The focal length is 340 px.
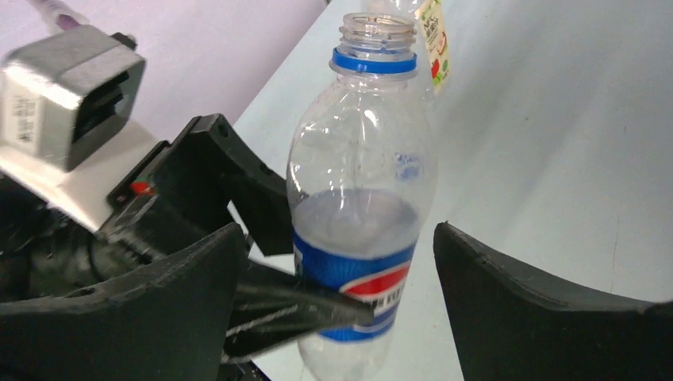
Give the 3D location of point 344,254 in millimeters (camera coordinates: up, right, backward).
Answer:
(-29, 2, -159)

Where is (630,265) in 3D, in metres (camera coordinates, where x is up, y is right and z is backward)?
(-0.073, 0.284, -0.330)

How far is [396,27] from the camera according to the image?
119mm

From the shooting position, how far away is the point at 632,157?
0.38 meters

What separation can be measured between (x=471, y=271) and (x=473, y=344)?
0.02 meters

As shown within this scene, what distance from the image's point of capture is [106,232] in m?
0.14

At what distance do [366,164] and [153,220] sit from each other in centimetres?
8.7

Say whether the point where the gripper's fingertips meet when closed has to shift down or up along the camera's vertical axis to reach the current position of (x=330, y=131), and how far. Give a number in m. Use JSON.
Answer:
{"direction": "up", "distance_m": 0.042}

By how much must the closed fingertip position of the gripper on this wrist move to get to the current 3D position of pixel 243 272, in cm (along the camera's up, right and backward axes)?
(-1.8, -4.2, -0.1)

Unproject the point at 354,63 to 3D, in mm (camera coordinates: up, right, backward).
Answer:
(45, 5, -121)

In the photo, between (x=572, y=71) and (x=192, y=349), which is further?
(x=572, y=71)

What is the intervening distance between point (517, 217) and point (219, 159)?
0.35 meters

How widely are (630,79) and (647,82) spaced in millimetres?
16

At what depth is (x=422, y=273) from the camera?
40.8 centimetres

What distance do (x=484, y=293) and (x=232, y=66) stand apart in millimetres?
744

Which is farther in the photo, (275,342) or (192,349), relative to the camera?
(275,342)

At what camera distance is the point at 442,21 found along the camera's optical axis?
44.1 centimetres

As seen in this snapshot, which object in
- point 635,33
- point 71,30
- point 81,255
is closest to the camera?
point 71,30

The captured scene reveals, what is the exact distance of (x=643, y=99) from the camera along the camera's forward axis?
15.92 inches

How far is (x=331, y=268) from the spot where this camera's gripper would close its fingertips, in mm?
25

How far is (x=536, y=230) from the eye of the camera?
0.38 meters

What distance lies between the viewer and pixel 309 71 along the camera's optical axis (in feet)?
2.32

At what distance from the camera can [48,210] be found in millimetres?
178

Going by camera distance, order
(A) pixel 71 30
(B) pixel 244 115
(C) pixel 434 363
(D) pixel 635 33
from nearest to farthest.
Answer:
(A) pixel 71 30 → (C) pixel 434 363 → (D) pixel 635 33 → (B) pixel 244 115

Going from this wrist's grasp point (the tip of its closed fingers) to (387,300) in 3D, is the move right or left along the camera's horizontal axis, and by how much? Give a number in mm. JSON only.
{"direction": "right", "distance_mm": 27}

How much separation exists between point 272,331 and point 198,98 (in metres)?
0.63

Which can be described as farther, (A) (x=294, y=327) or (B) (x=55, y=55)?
(A) (x=294, y=327)
